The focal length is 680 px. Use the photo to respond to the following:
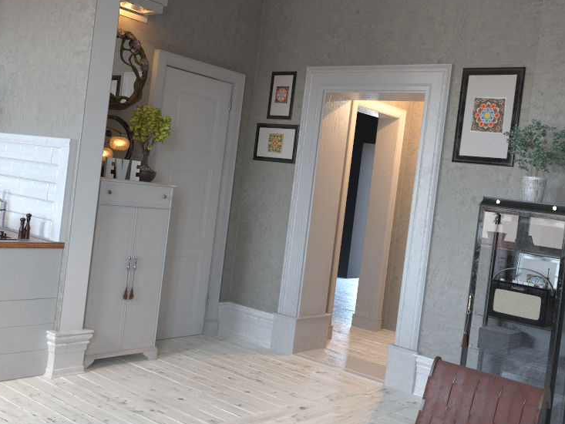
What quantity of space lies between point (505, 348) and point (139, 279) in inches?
99.7

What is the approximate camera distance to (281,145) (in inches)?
232

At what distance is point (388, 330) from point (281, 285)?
1883 millimetres

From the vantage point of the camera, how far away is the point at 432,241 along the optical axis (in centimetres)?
491

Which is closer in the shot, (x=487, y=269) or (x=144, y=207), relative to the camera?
(x=487, y=269)

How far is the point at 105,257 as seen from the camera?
4681mm

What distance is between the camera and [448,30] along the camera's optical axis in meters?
4.90

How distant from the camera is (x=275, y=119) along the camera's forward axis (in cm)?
596

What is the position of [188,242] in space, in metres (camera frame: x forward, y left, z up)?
(5.75, 0.78, -0.25)

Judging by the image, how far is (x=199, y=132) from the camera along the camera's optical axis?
5694 millimetres

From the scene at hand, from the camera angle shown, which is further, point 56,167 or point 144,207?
point 144,207

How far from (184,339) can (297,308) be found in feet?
3.24

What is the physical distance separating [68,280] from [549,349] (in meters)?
2.95

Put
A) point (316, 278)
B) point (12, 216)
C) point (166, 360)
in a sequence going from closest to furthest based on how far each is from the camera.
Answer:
1. point (12, 216)
2. point (166, 360)
3. point (316, 278)

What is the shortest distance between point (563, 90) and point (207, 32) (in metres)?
2.90

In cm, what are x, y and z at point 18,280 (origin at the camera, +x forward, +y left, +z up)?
(424, 160, -41)

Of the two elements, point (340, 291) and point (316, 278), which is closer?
point (316, 278)

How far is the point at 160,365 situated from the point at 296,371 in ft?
3.29

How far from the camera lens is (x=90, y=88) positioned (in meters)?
4.39

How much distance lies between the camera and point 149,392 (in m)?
4.33

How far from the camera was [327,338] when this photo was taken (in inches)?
237

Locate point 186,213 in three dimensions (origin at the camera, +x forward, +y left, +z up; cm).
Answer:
(569, 79, -1)

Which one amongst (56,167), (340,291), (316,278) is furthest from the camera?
(340,291)
